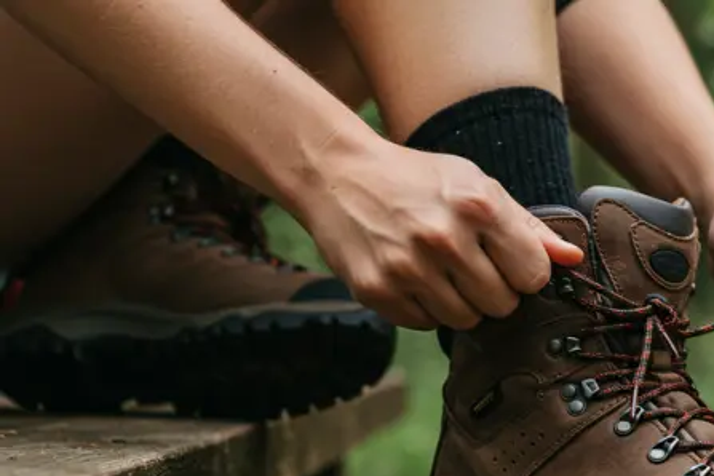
Let me know the depth of the brown shoelace at (655, 387). Measure in m. Digits only.
Answer: 1.19
Which has the larger distance to the camera, the brown leather hiking boot at (638, 472) or point (77, 203)?
Answer: point (77, 203)
I'm wondering how far the brown shoelace at (655, 387) is from the leather upper at (609, 470). Measure in m. Digits only.
Answer: 0.06
How far away from the viewer does the black sock at (508, 141) sit? Measure in m. Digits only.
Answer: 1.23
So how far is the brown leather hiking boot at (638, 472) from the black sock at (508, 141)? Measure in m. Digits only.
Answer: 0.22
